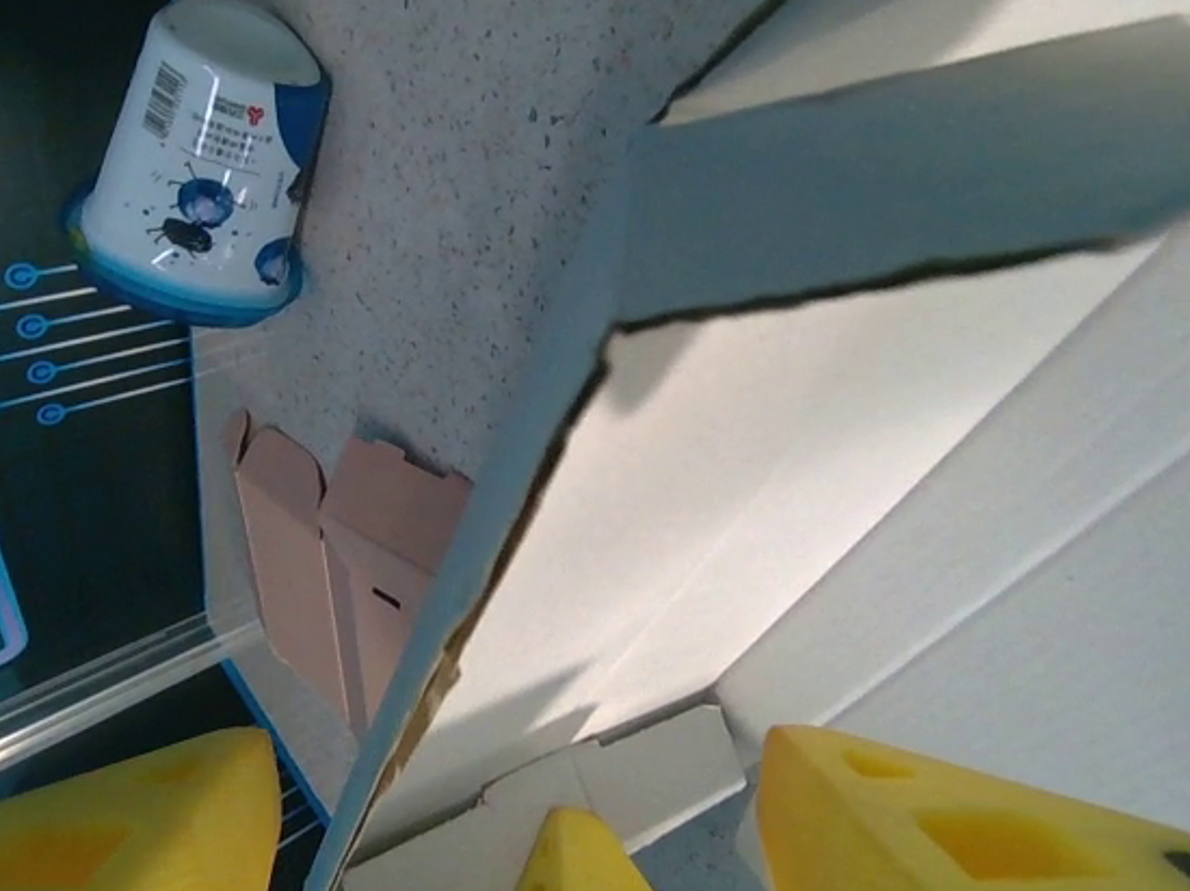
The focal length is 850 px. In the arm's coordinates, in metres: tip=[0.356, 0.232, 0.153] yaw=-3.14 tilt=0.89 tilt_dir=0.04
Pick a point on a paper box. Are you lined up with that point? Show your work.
Paper box: pixel (888, 511)
Going straight down, the gripper lands at: (1053, 420)
Gap right in the image ≈ -0.028 m
Gap up in the image ≈ -0.034 m
Image right, in the arm's axes = (cos(yaw), sin(yaw)) = (cos(-3.14), sin(-3.14)) = (-1.000, -0.002)
Image up, in the arm's axes = (-sin(yaw), cos(yaw)) = (0.002, -1.000)
Move = gap right × image right + gap up × image up = -0.028 × (-1.000, -0.002) + (-0.034) × (0.002, -1.000) = (0.028, 0.034) m
Target = tip + move = (0.356, 0.232) + (0.028, 0.034) = (0.384, 0.266) m
Distance to move = √(0.028² + 0.034²) = 0.044 m
Lined up (within 0.02 m)? 0.044 ≥ 0.02, so no
